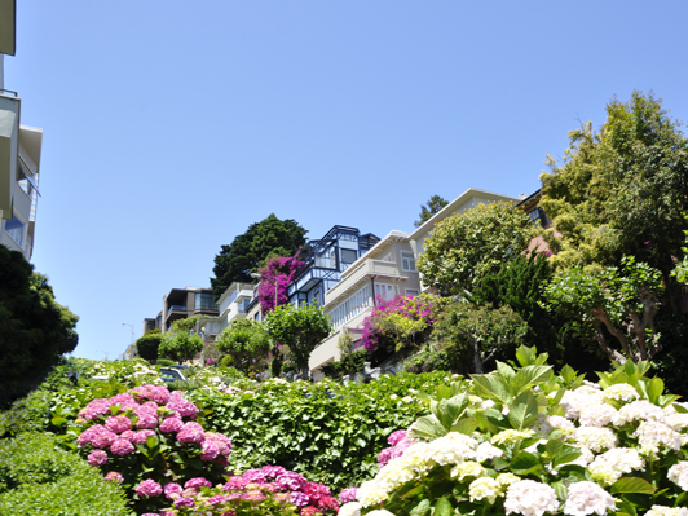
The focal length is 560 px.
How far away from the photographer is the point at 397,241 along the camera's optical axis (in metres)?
40.4

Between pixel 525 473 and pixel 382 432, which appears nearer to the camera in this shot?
pixel 525 473

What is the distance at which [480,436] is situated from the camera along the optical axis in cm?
356

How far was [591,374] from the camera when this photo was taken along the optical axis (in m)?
20.1

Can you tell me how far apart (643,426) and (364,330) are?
98.4 feet

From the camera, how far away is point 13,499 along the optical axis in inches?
175

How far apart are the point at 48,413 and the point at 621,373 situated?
709 centimetres

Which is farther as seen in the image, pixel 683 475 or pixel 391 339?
pixel 391 339

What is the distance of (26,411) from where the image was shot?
24.8ft

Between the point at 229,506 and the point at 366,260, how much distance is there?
111 ft

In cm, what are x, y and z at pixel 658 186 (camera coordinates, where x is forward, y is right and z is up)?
(1796, 1022, 231)

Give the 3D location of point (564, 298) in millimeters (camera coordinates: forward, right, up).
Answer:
(16696, 6620, -1205)

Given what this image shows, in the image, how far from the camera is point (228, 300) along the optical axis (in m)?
70.5

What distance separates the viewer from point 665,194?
17944 millimetres

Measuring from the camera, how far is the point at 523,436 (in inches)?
127

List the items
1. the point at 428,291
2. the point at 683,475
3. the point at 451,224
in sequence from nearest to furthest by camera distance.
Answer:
the point at 683,475 < the point at 451,224 < the point at 428,291

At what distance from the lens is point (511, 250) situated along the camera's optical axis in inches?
1075

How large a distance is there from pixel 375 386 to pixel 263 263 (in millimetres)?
53587

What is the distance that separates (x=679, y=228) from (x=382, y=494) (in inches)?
748

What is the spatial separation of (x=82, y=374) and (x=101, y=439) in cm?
1298

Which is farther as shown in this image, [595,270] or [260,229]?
[260,229]

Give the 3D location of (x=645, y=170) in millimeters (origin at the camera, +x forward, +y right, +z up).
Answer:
(18315, 9980, 2905)

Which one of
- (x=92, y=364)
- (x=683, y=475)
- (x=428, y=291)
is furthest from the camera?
(x=428, y=291)
